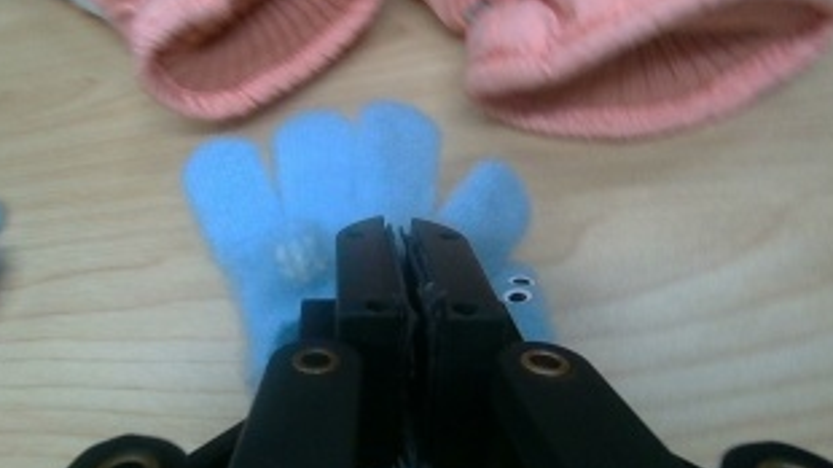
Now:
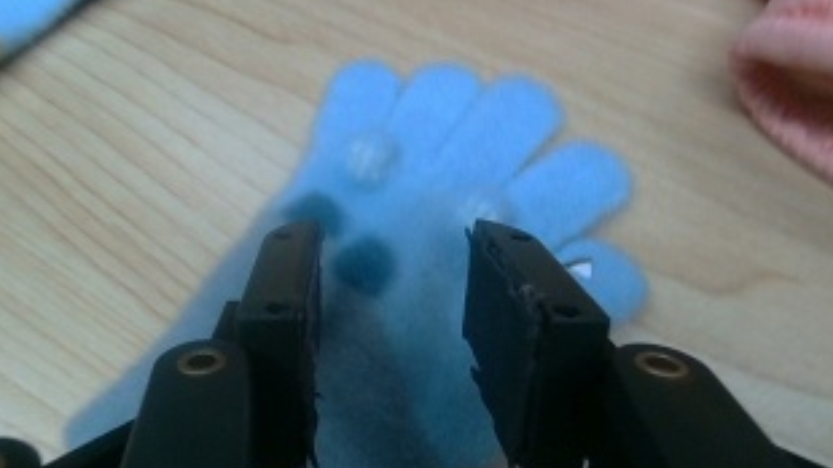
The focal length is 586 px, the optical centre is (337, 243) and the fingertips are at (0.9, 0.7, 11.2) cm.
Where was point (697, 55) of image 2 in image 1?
[446, 98]
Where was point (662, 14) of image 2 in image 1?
[407, 83]
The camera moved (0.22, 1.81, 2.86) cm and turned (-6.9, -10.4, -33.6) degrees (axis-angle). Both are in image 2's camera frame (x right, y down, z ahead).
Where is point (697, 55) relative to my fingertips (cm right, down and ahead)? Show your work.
Same point in image 1: (446, 98)
Lens distortion: small
Without the rotation = (446, 98) rotated by (6.9, 10.4, 33.6) degrees = (652, 139)
Disparity in y = 139 - 55 = 84 px
Pixels from centre = 139 - 243 = -104 px
Depth = (focal length · move down - pixels from centre · move ahead) / disparity = (586 · 1.81 - (-104) · 2.86) / 84 = (1060.66 - (-297.44)) / 84 = 1358.1 / 84 = 16.2 cm
Right of the camera = (x - centre x) · depth / focal length = (697 - 337) · 16.2 / 586 = 10.0 cm
Down from the camera = (y - centre y) · depth / focal length = (55 - 243) · 16.2 / 586 = -5.2 cm
Offset = (right, down, depth) - fingertips = (10.0, -5.2, 16.2) - (0.9, 0.7, 11.2) = (9.1, -5.9, 5.0) cm
Between the fingers? no
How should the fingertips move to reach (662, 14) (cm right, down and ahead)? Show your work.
Same point in image 1: (407, 83)
Lens distortion: small
Without the rotation = (407, 83) rotated by (6.9, 10.4, 33.6) degrees = (624, 102)
Disparity in y = 102 - 14 = 88 px
Pixels from centre = 102 - 243 = -141 px
Depth = (focal length · move down - pixels from centre · move ahead) / disparity = (586 · 1.81 - (-141) · 2.86) / 88 = (1060.66 - (-403.26)) / 88 = 1463.92 / 88 = 16.6 cm
Right of the camera = (x - centre x) · depth / focal length = (662 - 337) · 16.6 / 586 = 9.2 cm
Down from the camera = (y - centre y) · depth / focal length = (14 - 243) · 16.6 / 586 = -6.5 cm
Offset = (right, down, depth) - fingertips = (9.2, -6.5, 16.6) - (0.9, 0.7, 11.2) = (8.3, -7.2, 5.4) cm
Between the fingers? no
